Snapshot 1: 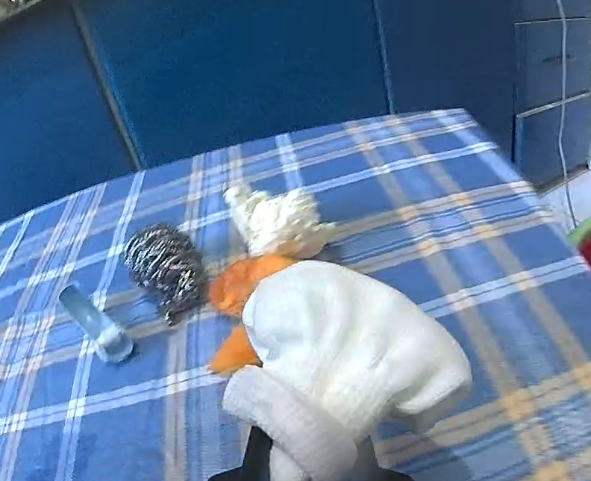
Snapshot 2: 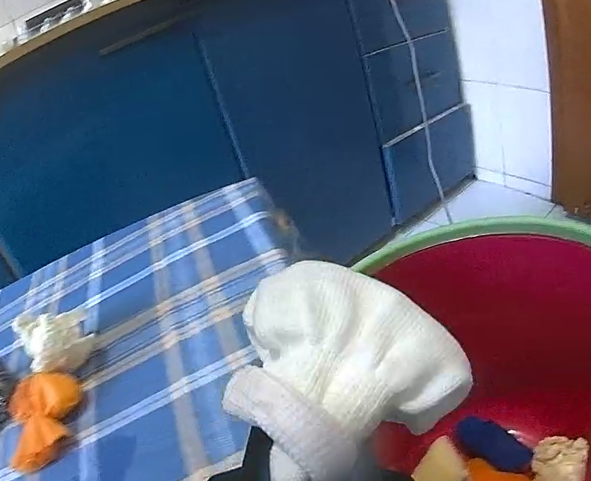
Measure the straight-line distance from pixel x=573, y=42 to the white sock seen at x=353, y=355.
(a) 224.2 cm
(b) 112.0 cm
b

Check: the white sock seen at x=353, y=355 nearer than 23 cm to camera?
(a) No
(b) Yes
b

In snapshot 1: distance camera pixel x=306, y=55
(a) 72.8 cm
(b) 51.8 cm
a

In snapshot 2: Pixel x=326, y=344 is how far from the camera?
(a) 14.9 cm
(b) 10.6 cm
b

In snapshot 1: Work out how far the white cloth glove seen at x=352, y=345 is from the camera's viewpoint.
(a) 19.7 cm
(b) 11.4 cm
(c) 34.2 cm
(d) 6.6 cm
b

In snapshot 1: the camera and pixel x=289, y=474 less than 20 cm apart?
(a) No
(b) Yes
b

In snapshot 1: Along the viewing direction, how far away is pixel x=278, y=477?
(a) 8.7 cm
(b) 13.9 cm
a

